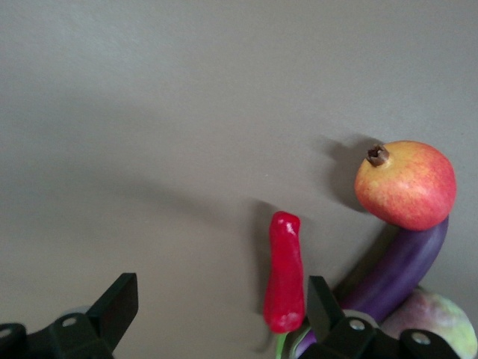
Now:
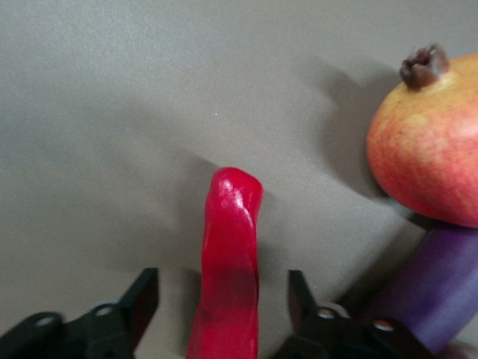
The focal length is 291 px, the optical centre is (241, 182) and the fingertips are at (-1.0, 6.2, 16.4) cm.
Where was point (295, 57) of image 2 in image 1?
[309, 138]
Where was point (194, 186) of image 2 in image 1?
[258, 216]
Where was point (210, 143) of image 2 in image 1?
[264, 192]
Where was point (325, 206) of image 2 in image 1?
[336, 219]
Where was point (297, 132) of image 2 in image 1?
[315, 179]
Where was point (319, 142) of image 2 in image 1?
[328, 183]
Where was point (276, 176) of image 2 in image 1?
[305, 204]
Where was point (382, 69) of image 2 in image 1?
[362, 137]
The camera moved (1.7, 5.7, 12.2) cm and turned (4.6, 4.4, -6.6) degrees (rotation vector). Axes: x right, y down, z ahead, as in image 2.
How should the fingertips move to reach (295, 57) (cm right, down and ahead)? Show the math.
Match in image 1: (309, 138)
Lens distortion: small
With the camera's turn undone = (309, 138) rotated by (-4.6, -4.4, 6.6) degrees = (289, 169)
Shift in y = 169 - 57 = 112 px
Pixels from centre = 169 - 182 = -13 px
Depth = (focal length * move down - pixels from centre * move ahead) / shift = (291 * 5.7 - (-13) * 12.2) / 112 = (1658.7 - (-158.6)) / 112 = 1817.3 / 112 = 16.2 cm
Right of the camera = (x - centre x) * depth / focal length = (295 - 241) * 16.2 / 291 = 3.0 cm
Down from the camera = (y - centre y) * depth / focal length = (57 - 182) * 16.2 / 291 = -7.0 cm
Offset = (right, down, depth) - fingertips = (3.0, -7.0, 16.2) - (-1.0, 6.2, 16.4) = (4.0, -13.2, -0.2) cm
Between the fingers? no
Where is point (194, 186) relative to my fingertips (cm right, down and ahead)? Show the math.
Match in image 1: (258, 216)
Lens distortion: small
With the camera's turn undone = (258, 216) rotated by (-4.6, -4.4, 6.6) degrees = (230, 240)
Shift in y = 240 - 186 = 54 px
Pixels from centre = 240 - 182 = 58 px
Depth = (focal length * move down - pixels from centre * move ahead) / shift = (291 * 5.7 - 58 * 12.2) / 54 = (1658.7 - 707.6) / 54 = 951.1 / 54 = 17.6 cm
Right of the camera = (x - centre x) * depth / focal length = (194 - 241) * 17.6 / 291 = -2.8 cm
Down from the camera = (y - centre y) * depth / focal length = (186 - 182) * 17.6 / 291 = 0.2 cm
Offset = (right, down, depth) - fingertips = (-2.8, 0.2, 17.6) - (-1.0, 6.2, 16.4) = (-1.8, -6.0, 1.2) cm
Between the fingers? no
